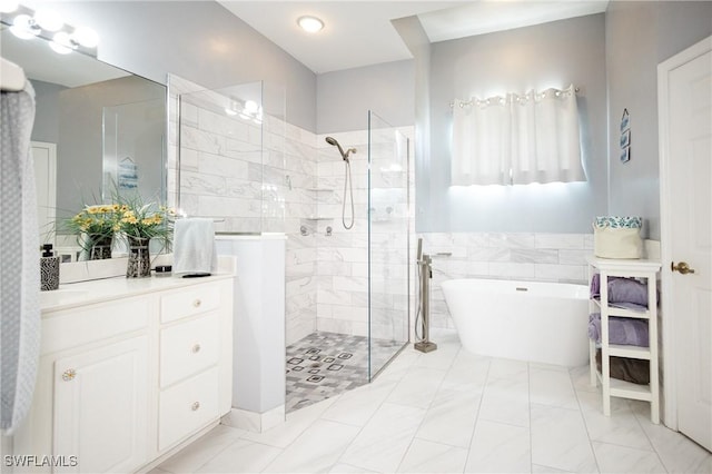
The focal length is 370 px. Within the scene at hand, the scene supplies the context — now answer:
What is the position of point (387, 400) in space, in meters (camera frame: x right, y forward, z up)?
(0.21, 2.45, -1.07)

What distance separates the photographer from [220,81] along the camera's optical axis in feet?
8.97

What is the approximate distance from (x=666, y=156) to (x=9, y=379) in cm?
312

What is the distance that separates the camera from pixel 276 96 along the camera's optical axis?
2436 mm

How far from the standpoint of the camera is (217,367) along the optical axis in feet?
6.49

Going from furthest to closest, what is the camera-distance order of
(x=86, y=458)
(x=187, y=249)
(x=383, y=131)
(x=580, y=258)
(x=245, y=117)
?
1. (x=580, y=258)
2. (x=383, y=131)
3. (x=245, y=117)
4. (x=187, y=249)
5. (x=86, y=458)

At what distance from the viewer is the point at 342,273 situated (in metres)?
3.95

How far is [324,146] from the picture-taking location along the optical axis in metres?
4.02

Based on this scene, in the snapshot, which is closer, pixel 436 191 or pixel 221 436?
pixel 221 436

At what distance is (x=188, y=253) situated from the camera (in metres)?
1.96

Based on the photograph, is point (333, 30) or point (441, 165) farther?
point (441, 165)

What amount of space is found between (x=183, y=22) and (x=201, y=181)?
1043 millimetres

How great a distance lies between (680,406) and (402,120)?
2974 millimetres

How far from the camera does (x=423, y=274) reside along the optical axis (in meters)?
3.48

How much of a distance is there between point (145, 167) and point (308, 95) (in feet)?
7.26

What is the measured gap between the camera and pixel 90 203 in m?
1.90

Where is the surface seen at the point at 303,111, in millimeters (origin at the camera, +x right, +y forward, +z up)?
(-545, 3844, 1291)

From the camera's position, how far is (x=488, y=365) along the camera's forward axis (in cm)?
306

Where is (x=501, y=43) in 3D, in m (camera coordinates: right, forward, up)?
(1.56, 3.99, 2.07)

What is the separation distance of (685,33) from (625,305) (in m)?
1.54

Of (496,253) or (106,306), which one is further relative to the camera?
(496,253)

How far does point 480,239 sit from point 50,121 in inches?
144

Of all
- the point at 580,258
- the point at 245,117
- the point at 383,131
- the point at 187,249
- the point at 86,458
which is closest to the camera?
the point at 86,458
